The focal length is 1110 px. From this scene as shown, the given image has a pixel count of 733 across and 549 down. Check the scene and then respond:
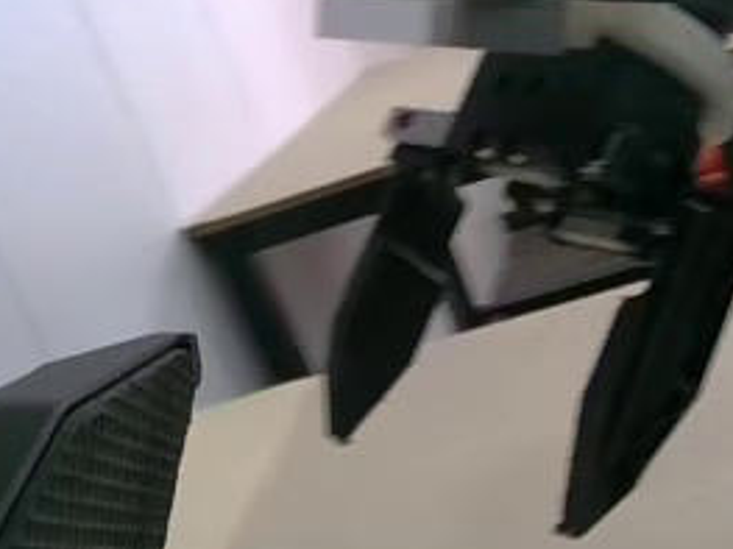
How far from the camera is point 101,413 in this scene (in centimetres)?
8.1

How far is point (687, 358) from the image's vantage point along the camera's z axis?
246 mm

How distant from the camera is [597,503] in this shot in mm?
251

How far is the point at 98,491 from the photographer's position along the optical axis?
80 mm

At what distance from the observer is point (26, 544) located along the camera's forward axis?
69 millimetres

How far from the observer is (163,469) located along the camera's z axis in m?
0.094

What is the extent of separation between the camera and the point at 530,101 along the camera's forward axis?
10.30 inches

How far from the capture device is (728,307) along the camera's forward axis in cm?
24.8
